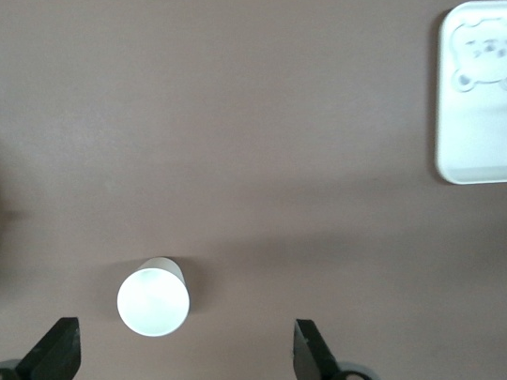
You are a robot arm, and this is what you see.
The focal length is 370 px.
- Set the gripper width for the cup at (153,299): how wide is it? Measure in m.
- 0.080 m.
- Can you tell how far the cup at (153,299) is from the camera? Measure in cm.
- 38.9 cm.
